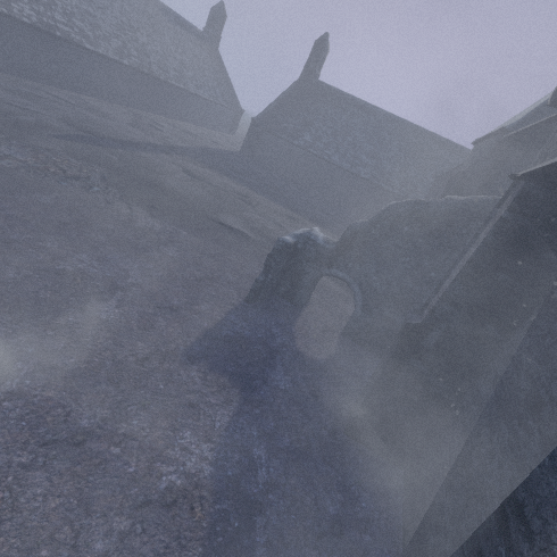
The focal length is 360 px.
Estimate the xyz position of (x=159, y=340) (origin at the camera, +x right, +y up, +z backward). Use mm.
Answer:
(-2046, -1061, -6406)

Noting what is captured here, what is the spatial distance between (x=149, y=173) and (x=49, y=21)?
15.4 m

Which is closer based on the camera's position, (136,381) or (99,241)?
(136,381)

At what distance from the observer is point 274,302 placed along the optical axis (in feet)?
31.1

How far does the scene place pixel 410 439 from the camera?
5.85m

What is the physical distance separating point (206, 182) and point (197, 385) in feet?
45.5

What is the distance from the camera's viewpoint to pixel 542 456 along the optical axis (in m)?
3.23

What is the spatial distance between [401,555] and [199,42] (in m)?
47.7

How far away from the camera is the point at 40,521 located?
3.54 m

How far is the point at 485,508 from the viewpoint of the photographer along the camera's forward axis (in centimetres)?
361

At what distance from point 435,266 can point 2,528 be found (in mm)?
8157

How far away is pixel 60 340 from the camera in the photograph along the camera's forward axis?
552cm

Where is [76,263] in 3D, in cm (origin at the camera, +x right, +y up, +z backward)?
(-401, 32, -741)

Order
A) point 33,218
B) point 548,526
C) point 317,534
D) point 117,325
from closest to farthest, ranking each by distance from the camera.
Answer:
1. point 548,526
2. point 317,534
3. point 117,325
4. point 33,218

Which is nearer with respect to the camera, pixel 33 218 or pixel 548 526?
pixel 548 526

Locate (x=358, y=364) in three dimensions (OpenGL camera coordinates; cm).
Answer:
(188, -200, -850)

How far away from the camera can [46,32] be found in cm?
2147

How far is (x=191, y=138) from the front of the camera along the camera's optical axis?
94.6 ft

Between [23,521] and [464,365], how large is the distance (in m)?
5.46

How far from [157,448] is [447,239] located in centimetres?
695

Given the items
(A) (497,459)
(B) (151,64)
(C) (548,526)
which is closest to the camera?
(C) (548,526)

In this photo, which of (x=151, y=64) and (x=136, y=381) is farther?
(x=151, y=64)

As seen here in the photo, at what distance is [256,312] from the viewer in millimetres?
8670
